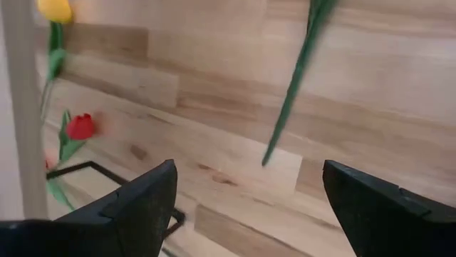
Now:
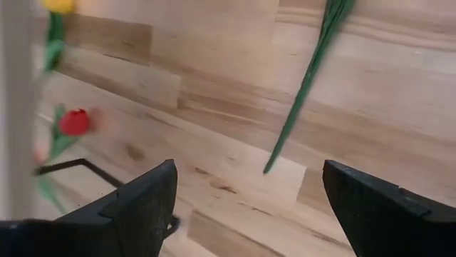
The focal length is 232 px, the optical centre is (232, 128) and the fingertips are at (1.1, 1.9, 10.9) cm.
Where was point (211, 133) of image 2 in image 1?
[211, 129]
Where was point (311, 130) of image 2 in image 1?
[305, 121]
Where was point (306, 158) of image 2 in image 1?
[302, 148]
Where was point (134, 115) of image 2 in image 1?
[136, 116]
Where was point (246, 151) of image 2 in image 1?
[244, 145]
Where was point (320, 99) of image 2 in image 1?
[311, 90]
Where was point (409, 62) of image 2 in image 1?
[395, 49]
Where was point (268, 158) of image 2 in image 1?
[266, 150]
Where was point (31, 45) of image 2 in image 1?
[35, 54]
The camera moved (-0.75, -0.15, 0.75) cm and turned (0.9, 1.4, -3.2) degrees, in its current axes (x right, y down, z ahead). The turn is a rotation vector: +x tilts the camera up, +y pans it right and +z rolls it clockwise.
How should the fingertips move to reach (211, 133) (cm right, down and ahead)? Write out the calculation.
In image 1: (211, 129)
Lens distortion: small
Without the rotation = (211, 129) rotated by (-0.9, -1.4, 3.2) degrees = (205, 131)
Shift in x = 205 − 211 = -6 px, too small to triangulate
Depth ≈ 22.9 cm
Right of the camera = (x − centre x) × depth ÷ focal length = (211 − 232) × 22.9 ÷ 232 = -2.1 cm
Down from the camera = (y − centre y) × depth ÷ focal length = (133 − 128) × 22.9 ÷ 232 = 0.5 cm
From the fingertips = (right, down, depth) − fingertips = (-2.1, 0.5, 22.9) − (1.1, 1.9, 10.9) = (-3.2, -1.4, 12.0) cm
Between the fingers? no
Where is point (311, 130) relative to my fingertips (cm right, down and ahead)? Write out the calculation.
In image 1: (305, 121)
Lens distortion: small
Without the rotation = (305, 121) rotated by (-0.9, -1.4, 3.2) degrees = (299, 129)
Shift in x = 299 − 311 = -12 px
Pixels from centre = 299 − 232 = 67 px
Depth = (focal length × move right − pixels from centre × move ahead) ÷ shift = (232 × (-0.75) − 67 × 0.75) ÷ (-12) = (-174 − 50.25) ÷ (-12) = -224.25 ÷ (-12) = 18.7 cm
Right of the camera = (x − centre x) × depth ÷ focal length = (311 − 232) × 18.7 ÷ 232 = 6.4 cm
Down from the camera = (y − centre y) × depth ÷ focal length = (130 − 128) × 18.7 ÷ 232 = 0.2 cm
From the fingertips = (right, down, depth) − fingertips = (6.4, 0.2, 18.7) − (1.1, 1.9, 10.9) = (5.3, -1.7, 7.8) cm
Between the fingers? no
